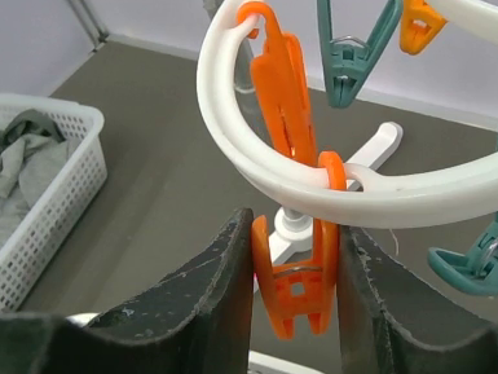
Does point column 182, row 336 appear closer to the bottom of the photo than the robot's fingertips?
yes
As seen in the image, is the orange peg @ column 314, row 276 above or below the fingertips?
below
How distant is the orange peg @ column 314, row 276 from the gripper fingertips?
1.9 centimetres
